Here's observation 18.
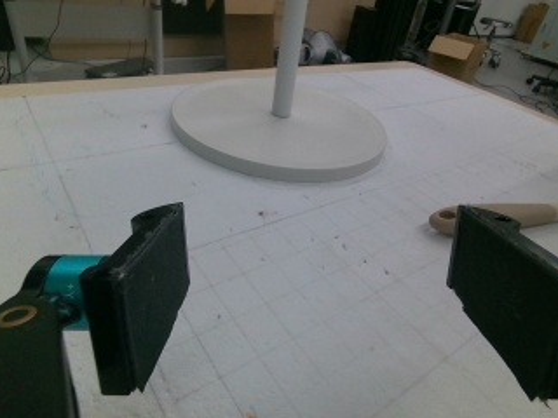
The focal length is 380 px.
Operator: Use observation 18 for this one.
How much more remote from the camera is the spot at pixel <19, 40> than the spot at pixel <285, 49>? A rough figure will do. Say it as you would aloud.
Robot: one hundred twenty-eight centimetres
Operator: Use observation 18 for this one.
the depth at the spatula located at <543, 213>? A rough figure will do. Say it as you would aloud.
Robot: twenty-nine centimetres
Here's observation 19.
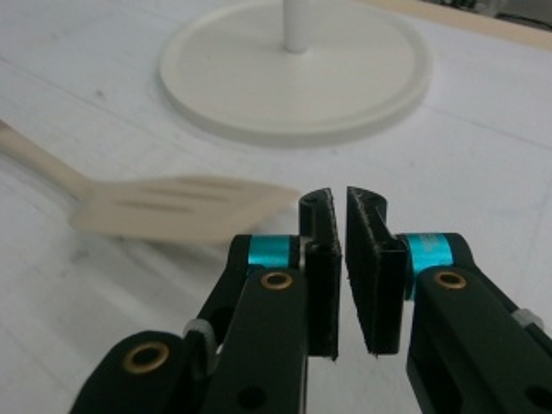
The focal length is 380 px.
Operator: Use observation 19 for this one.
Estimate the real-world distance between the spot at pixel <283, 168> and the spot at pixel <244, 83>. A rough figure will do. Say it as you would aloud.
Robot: eight centimetres
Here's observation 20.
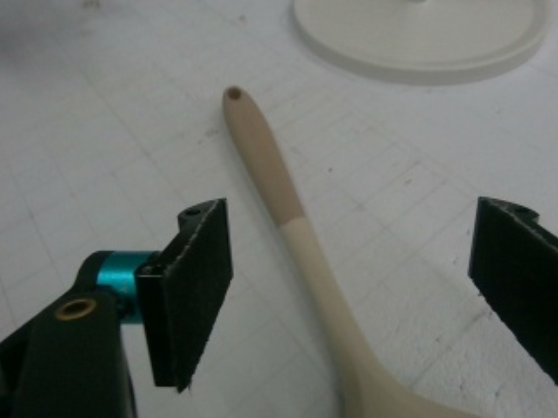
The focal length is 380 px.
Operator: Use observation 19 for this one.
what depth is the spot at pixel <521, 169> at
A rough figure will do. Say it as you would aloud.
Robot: twenty-one centimetres
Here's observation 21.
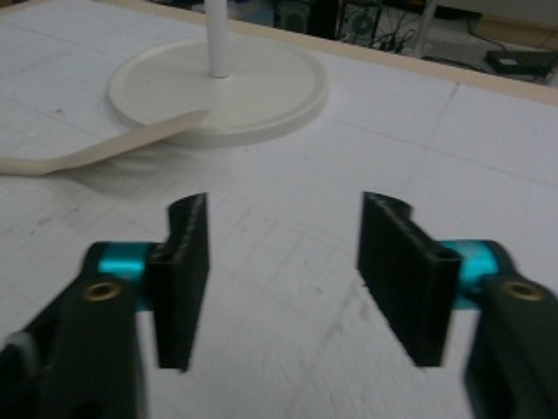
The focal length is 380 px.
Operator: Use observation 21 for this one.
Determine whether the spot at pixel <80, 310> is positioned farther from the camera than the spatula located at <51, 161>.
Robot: no
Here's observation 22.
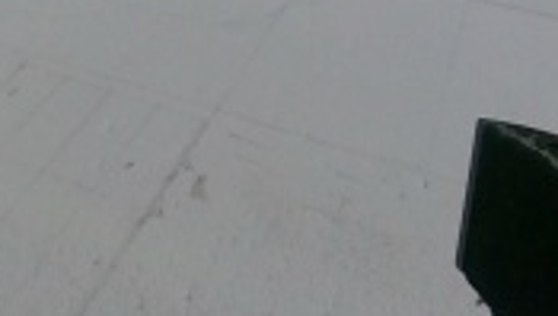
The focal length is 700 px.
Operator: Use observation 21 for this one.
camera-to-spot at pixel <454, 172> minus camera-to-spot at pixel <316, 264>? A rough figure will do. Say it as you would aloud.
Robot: seven centimetres
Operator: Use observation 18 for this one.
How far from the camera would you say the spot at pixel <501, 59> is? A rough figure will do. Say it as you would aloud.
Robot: four hundred twenty-one centimetres
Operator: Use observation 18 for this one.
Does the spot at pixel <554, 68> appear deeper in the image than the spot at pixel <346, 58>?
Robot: yes
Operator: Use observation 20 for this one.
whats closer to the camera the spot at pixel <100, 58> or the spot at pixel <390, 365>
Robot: the spot at pixel <390, 365>
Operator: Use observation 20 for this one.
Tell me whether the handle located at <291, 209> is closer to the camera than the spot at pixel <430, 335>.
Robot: no
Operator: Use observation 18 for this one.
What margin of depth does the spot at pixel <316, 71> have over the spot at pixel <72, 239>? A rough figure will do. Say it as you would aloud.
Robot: thirty-four centimetres
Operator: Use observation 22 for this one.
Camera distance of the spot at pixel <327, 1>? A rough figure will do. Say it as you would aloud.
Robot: thirty-two centimetres
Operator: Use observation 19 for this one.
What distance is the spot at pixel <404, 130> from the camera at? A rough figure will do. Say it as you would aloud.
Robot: twenty-four centimetres
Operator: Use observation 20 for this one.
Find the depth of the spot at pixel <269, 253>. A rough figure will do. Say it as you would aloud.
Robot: nineteen centimetres
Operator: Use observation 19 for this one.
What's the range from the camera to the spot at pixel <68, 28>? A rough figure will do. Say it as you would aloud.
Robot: thirty-five centimetres
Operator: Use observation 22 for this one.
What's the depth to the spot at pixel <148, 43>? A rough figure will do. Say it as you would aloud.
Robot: twenty-eight centimetres
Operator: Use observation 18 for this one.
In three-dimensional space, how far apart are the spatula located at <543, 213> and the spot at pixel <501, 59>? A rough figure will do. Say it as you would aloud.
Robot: four hundred eighty-five centimetres
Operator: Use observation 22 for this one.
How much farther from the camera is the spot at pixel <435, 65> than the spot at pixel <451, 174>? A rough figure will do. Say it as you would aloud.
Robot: five centimetres
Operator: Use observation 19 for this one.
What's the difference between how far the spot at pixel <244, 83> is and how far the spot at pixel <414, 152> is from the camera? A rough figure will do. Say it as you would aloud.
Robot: four centimetres
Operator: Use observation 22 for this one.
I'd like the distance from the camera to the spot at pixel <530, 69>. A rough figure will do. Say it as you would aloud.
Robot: thirty centimetres
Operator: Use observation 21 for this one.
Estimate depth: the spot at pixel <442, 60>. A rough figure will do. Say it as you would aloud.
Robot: two hundred four centimetres
